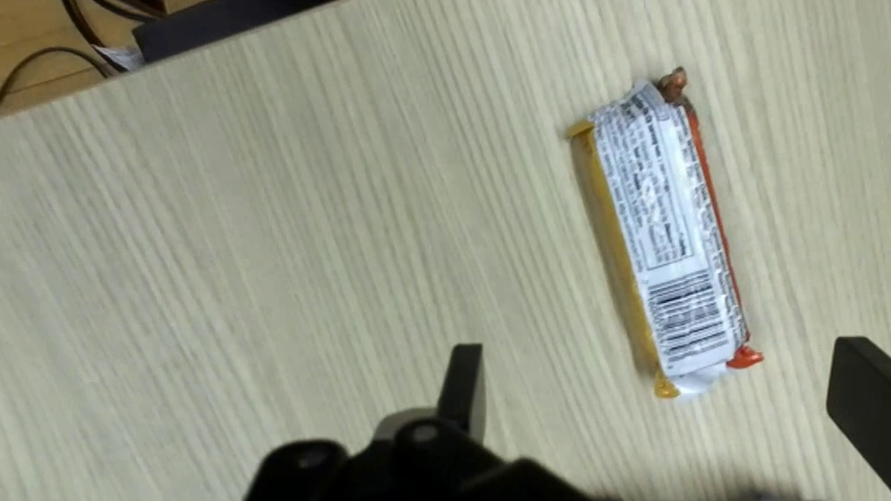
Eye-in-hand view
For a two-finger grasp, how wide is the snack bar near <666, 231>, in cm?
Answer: 4.4 cm.
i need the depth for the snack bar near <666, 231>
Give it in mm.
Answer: 239 mm.
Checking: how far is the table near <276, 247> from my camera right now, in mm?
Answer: 251 mm.
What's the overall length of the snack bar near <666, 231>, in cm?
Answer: 11.9 cm.
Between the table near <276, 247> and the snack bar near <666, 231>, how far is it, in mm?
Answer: 151 mm.
